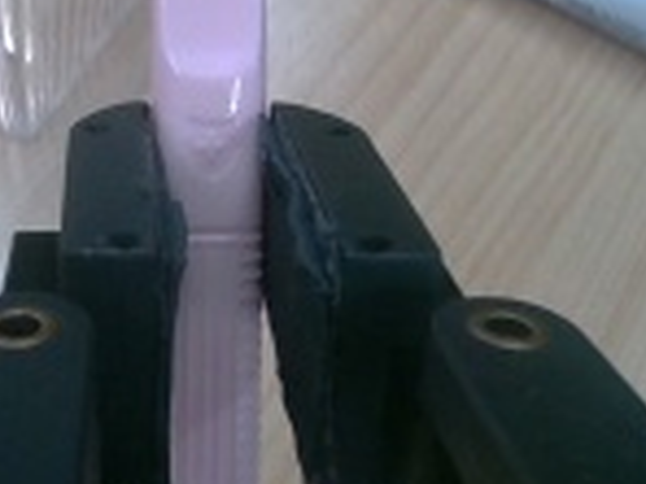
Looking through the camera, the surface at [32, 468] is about 6 centimeters away.
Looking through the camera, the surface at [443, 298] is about 9 centimeters away.
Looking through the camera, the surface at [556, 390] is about 7 centimeters away.
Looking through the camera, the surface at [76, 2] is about 21 centimeters away.
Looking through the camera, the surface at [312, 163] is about 10 centimeters away.
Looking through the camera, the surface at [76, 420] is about 6 centimeters away.
